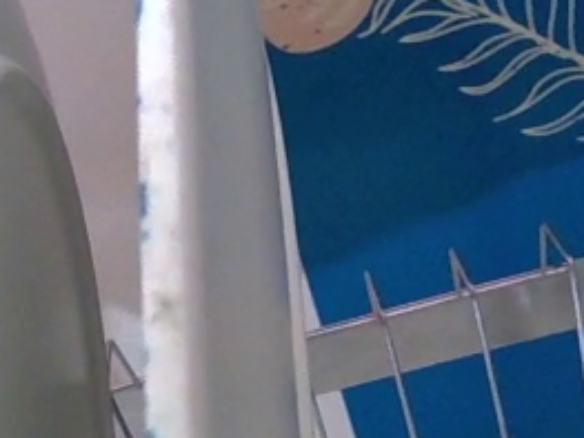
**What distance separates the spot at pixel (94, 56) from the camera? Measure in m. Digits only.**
0.352

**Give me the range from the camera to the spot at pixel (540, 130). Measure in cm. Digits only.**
39.4

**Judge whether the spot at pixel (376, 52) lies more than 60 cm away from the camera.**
No

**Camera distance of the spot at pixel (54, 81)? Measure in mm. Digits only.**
355

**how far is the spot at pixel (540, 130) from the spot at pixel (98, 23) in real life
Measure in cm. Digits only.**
19.4

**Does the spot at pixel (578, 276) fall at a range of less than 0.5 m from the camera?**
Yes

